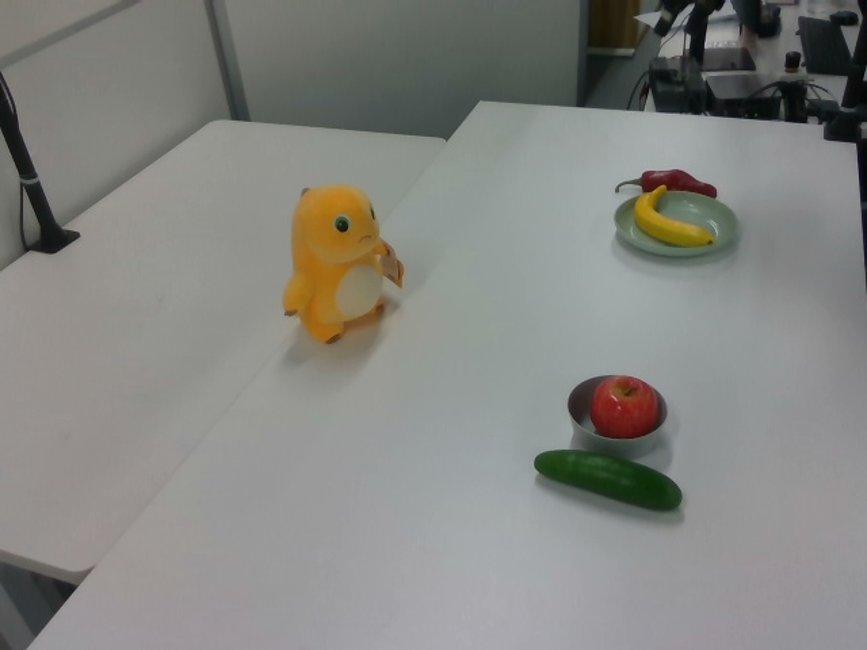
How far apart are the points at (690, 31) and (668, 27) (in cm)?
9.4
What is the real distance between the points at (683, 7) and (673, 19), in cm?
2.1
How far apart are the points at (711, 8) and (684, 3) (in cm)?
9.2
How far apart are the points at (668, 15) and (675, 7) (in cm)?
2.5
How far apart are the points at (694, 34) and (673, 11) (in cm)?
11.7
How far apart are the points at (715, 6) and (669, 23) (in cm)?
11.5
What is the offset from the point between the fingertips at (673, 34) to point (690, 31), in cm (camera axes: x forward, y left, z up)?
2.6, -3.3, 1.3
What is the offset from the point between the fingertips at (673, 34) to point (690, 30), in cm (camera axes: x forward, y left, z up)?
2.6, -3.3, 1.5
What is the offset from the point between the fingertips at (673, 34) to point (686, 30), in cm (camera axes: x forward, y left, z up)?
3.0, -2.8, 1.7
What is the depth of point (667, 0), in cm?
119.9
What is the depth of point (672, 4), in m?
1.192
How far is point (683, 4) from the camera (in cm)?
120.7
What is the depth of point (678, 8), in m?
1.208
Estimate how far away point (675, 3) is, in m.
1.190
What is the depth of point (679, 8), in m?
1.208
